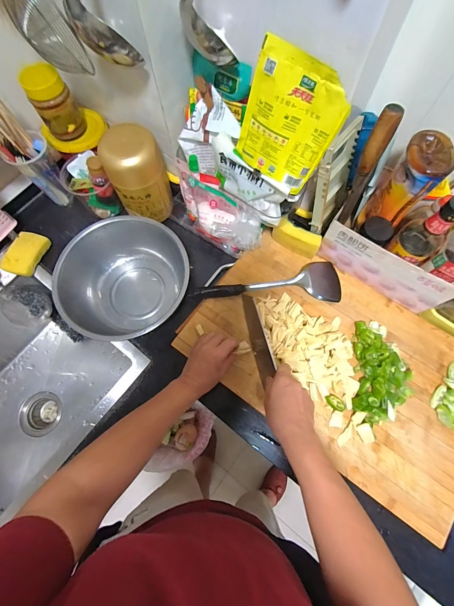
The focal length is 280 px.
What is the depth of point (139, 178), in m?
0.525
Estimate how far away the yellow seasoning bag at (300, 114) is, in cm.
42.4
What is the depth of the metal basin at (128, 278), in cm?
56.7
